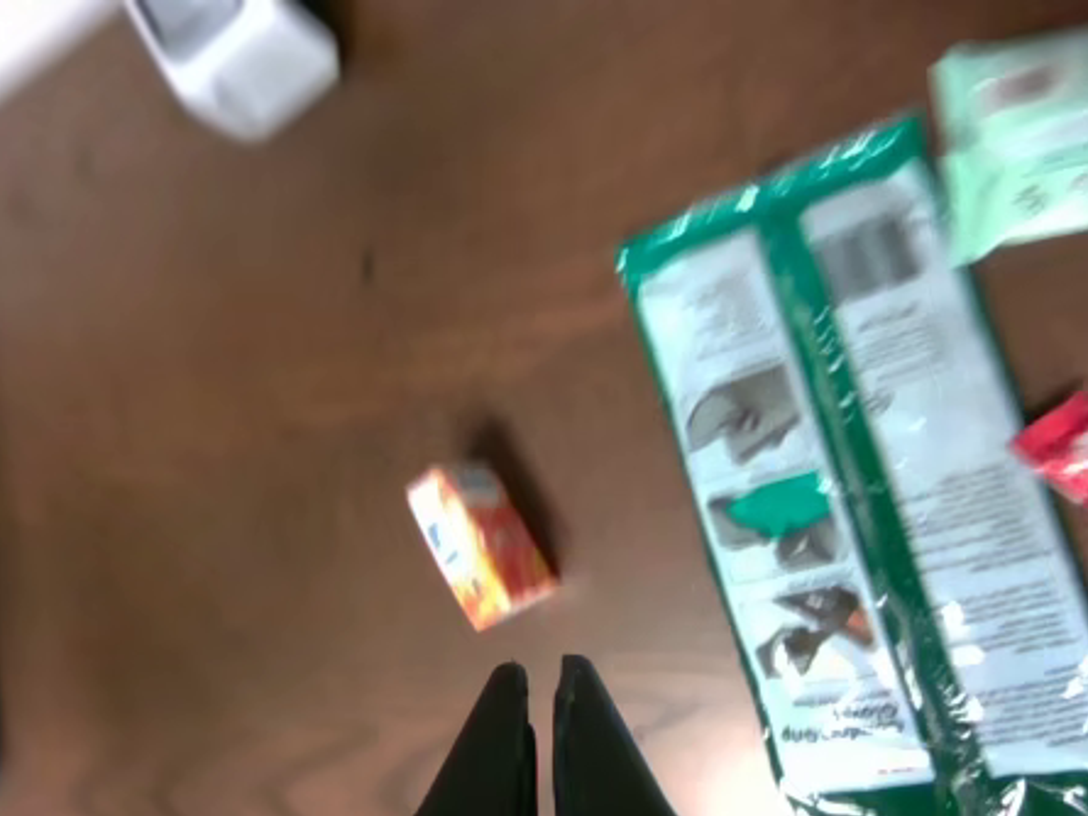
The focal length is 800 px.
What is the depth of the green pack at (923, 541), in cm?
32.4
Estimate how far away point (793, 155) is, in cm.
35.4
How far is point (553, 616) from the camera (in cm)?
40.9
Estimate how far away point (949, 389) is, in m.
0.32
